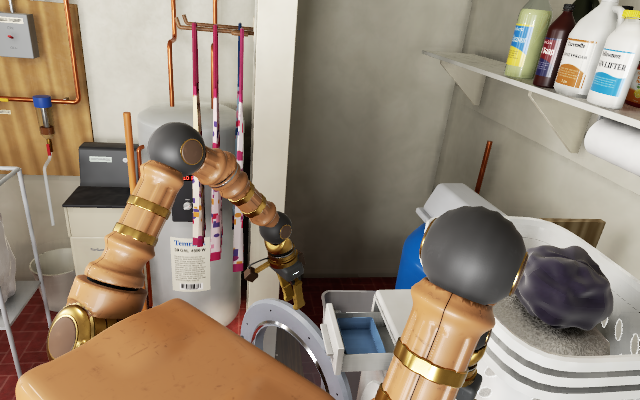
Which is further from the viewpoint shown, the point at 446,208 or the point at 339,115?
the point at 339,115

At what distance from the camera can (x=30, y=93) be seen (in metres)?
2.284

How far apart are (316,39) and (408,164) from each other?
3.134 ft

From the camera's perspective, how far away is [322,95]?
2.534 m

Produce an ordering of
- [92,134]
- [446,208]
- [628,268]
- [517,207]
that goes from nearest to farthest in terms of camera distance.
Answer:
[628,268], [446,208], [517,207], [92,134]

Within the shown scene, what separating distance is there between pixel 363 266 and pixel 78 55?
2.112 m

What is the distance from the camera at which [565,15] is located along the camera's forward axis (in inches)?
53.44

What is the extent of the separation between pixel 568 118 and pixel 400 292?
2.916ft

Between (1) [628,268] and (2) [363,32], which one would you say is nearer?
(1) [628,268]

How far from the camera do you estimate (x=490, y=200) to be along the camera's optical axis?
2223 mm

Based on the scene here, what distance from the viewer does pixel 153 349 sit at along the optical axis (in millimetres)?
562

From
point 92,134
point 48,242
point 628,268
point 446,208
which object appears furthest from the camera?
point 48,242

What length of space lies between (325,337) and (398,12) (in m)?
1.879

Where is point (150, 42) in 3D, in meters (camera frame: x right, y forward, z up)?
(-0.875, 2.285, 0.813)

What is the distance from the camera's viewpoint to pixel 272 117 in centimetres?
160.9

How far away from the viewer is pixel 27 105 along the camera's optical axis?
7.566 ft

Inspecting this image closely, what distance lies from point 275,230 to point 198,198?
2.783ft

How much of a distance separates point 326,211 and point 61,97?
63.55 inches

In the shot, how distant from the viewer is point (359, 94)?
8.412 feet

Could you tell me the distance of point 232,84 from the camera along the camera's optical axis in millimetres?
2434

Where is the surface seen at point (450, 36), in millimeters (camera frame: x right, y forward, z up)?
(738, 2502, 924)

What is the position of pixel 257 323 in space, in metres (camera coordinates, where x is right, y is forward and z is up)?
(-0.224, 1.585, -0.442)
